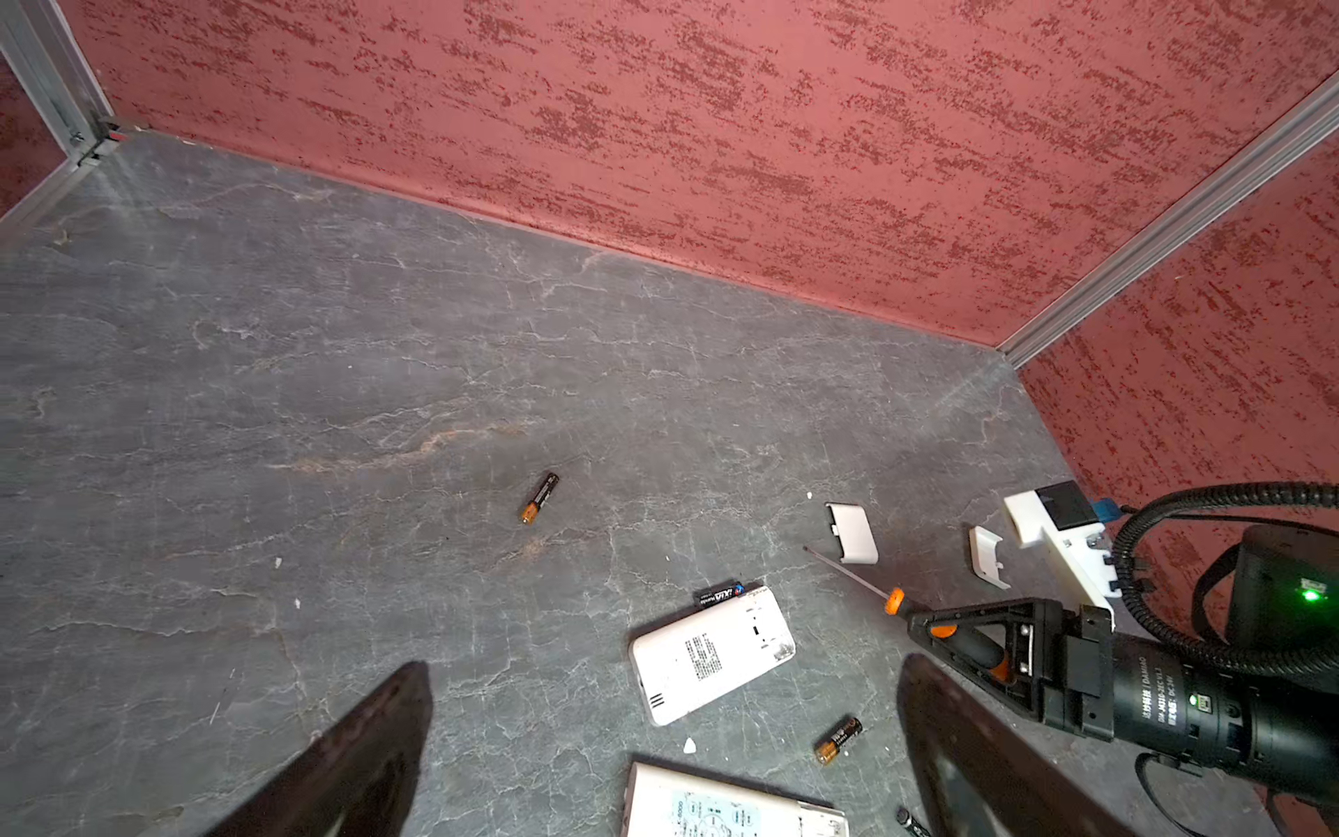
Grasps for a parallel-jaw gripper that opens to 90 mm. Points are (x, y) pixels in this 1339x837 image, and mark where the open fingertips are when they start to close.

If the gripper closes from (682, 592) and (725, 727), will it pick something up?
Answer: Yes

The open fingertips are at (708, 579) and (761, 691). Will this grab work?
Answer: Yes

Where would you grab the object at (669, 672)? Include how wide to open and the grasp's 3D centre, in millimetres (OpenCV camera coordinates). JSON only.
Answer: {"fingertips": [[688, 585], [736, 707]], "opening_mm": 86, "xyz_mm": [36, 162, 359]}

